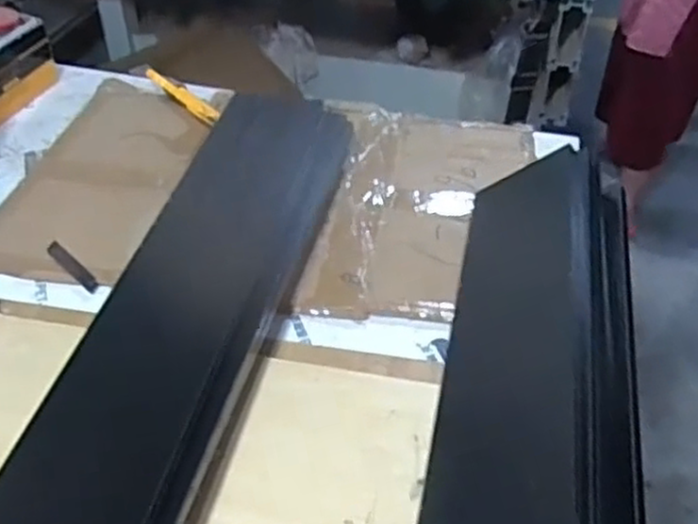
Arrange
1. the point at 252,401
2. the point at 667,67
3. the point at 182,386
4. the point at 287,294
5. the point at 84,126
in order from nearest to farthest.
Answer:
the point at 182,386, the point at 252,401, the point at 287,294, the point at 84,126, the point at 667,67

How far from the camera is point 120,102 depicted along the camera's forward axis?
107.1 cm

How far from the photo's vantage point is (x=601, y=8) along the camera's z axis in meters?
2.306

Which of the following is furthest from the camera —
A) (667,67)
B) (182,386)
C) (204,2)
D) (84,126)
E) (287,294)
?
(204,2)

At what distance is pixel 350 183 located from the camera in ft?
3.014

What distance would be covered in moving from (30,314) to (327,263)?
12.22 inches

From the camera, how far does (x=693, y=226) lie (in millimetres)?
2184

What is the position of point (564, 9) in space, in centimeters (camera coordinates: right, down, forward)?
(41.9, -49.0, 143.9)

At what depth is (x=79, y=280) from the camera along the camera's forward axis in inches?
31.38

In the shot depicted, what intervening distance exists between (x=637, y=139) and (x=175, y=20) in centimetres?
132.3

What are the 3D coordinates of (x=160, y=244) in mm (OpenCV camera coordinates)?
(-184, -17, 724)

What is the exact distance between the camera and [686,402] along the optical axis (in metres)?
1.703

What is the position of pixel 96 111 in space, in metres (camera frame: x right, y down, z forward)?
(-0.361, -0.215, 1.059)

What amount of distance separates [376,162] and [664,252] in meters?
1.468

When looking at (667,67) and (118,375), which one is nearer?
(118,375)

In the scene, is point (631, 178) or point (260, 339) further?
point (631, 178)

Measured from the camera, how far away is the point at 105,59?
6.640 feet

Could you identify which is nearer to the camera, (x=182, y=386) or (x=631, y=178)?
(x=182, y=386)

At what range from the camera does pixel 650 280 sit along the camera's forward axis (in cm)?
202.8

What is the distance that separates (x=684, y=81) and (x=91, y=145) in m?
1.495

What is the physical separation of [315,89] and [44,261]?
1305 millimetres

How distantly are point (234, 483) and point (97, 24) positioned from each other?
1712 mm

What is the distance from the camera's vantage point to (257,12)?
2.219 m
